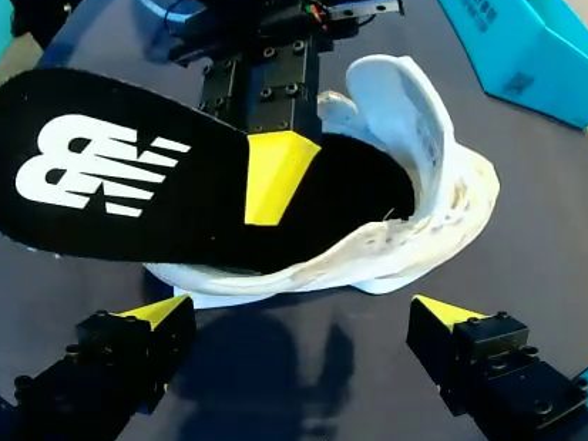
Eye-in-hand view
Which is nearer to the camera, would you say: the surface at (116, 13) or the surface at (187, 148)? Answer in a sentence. Comparing the surface at (116, 13) and the surface at (187, 148), the smaller distance from the camera belongs to the surface at (187, 148).
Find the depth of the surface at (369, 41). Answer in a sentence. The camera's distance to the surface at (369, 41) comes out to 32.3 centimeters.
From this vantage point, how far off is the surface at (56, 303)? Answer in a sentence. From the viewpoint of this photo, the surface at (56, 303) is 19.5 centimeters away.
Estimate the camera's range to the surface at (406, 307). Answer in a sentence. Along the camera's viewing axis, the surface at (406, 307) is 23.1 centimeters out.
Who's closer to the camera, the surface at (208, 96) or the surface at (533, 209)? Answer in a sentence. Comparing the surface at (208, 96) and the surface at (533, 209), the smaller distance from the camera belongs to the surface at (208, 96).
